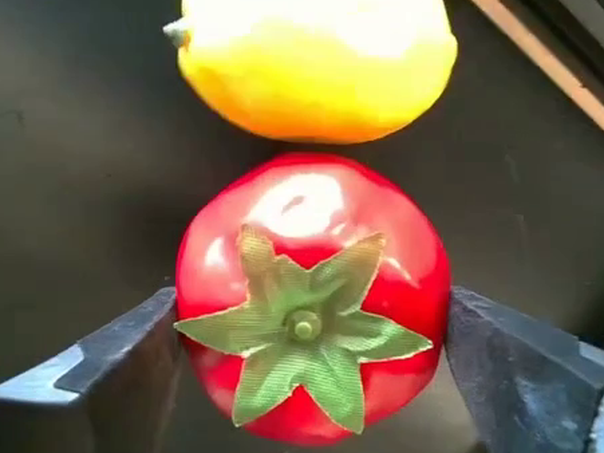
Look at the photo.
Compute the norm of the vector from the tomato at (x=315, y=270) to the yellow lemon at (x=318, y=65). Roughly 44 mm
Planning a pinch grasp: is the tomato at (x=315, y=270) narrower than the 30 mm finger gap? Nope
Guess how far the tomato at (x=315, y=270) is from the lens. Roughly 86 mm
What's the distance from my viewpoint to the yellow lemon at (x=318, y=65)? Roughly 94 mm
